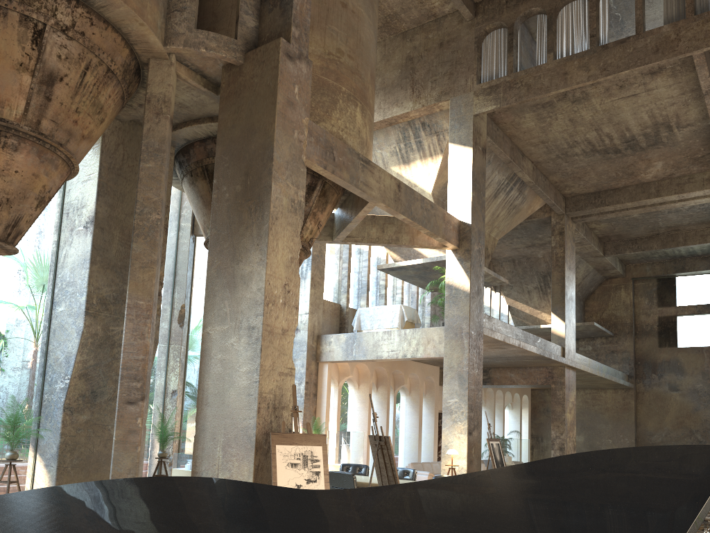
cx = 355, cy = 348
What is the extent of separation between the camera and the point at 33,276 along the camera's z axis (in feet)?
133

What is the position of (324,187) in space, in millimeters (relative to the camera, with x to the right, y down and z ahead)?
(-541, -2902, 10928)

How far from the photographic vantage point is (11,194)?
7.29 metres

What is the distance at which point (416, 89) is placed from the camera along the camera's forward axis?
1486 centimetres

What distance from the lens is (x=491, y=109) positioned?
44.6ft

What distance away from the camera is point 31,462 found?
3320 centimetres

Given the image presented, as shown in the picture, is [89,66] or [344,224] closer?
[89,66]

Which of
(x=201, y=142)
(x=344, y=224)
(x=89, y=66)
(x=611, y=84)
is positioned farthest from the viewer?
(x=611, y=84)

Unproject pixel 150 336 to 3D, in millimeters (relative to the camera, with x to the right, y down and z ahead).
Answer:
(-2559, -150, 7611)

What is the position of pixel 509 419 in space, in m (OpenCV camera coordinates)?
(6.92, 3.15, 27.21)

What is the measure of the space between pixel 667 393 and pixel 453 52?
1820cm

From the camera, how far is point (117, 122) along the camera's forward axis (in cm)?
973

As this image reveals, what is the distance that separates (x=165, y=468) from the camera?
418 inches

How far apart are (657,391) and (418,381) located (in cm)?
1258

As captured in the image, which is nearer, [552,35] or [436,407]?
[552,35]

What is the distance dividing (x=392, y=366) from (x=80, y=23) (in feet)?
42.7

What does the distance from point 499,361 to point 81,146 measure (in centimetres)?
1389

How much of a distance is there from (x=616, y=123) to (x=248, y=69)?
424 inches

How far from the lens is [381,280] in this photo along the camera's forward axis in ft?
62.1

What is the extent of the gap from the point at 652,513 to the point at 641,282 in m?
29.4

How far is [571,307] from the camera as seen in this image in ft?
65.5

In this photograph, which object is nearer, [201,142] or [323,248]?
[201,142]

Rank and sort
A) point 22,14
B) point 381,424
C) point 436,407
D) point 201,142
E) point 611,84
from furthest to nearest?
point 436,407 > point 381,424 > point 611,84 > point 201,142 > point 22,14
